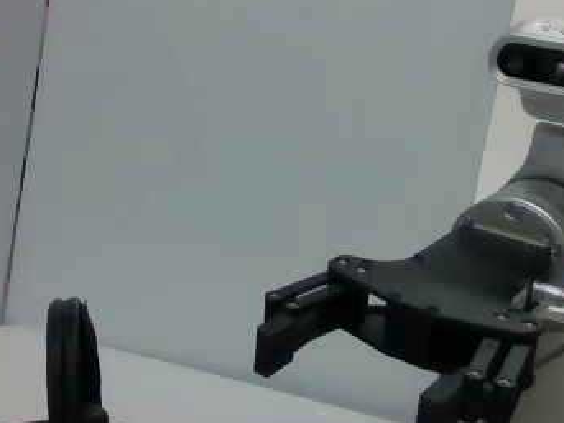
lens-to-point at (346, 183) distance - 84.5 centimeters
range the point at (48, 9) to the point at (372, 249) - 35.4 centimeters
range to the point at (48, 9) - 87.5 centimeters
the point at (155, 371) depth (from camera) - 86.2 centimeters
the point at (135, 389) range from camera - 81.1 centimeters
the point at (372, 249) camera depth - 84.8 centimeters
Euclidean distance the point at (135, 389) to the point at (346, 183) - 24.3 centimeters
